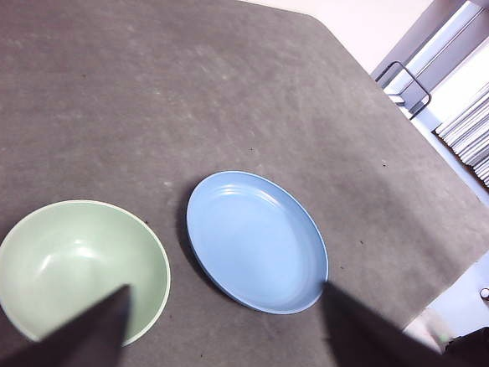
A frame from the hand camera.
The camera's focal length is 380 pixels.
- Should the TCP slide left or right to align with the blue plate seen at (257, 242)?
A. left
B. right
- B. right
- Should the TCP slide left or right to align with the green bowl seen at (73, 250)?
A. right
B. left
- B. left
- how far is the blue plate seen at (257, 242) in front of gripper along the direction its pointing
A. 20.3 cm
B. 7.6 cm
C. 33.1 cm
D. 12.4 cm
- C. 33.1 cm
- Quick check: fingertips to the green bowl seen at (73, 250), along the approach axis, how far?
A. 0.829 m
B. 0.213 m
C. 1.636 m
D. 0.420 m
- B. 0.213 m
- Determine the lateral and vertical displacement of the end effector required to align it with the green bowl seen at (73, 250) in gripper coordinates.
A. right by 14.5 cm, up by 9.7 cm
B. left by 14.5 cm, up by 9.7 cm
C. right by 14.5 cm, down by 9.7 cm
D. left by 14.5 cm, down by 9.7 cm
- D. left by 14.5 cm, down by 9.7 cm
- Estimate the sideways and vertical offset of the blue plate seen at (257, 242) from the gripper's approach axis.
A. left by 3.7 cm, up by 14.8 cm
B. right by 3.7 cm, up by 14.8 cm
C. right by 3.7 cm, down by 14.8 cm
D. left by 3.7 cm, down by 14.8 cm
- C. right by 3.7 cm, down by 14.8 cm
